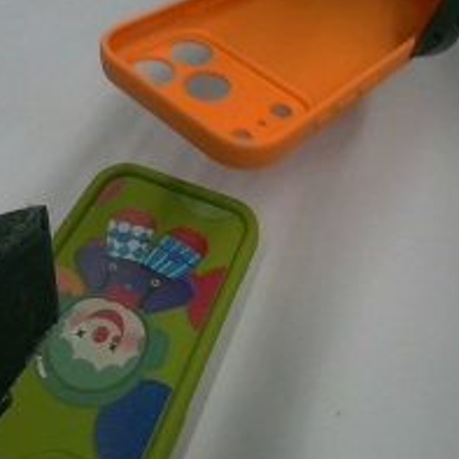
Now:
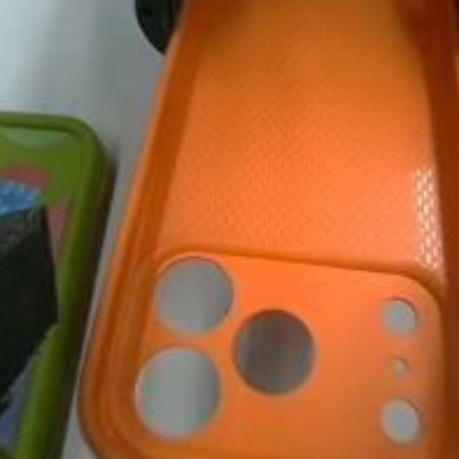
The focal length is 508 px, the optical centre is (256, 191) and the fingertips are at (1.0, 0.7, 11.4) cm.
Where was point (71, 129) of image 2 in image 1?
[237, 210]
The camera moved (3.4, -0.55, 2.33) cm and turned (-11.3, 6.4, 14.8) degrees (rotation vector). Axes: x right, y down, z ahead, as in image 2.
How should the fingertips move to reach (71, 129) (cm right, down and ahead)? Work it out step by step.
Same point in image 1: (237, 210)
Lens distortion: small
Corrected for the turn = (237, 210) rotated by (11.3, -6.4, -14.8) degrees = (172, 122)
Shift in x = 172 - 71 = 101 px
Pixels from centre = 172 - 256 = -84 px
Depth = (focal length * move right - pixels from centre * move ahead) / shift = (508 * 3.4 - (-84) * 2.33) / 101 = (1727.2 - (-195.72)) / 101 = 1922.92 / 101 = 19.0 cm
Right of the camera = (x - centre x) * depth / focal length = (71 - 256) * 19.0 / 508 = -6.9 cm
Down from the camera = (y - centre y) * depth / focal length = (129 - 191) * 19.0 / 508 = -2.3 cm
From the fingertips = (right, down, depth) - fingertips = (-6.9, -2.3, 19.0) - (1.0, 0.7, 11.4) = (-7.9, -3.0, 7.6) cm
If I closed now, would that point be between the fingertips? no
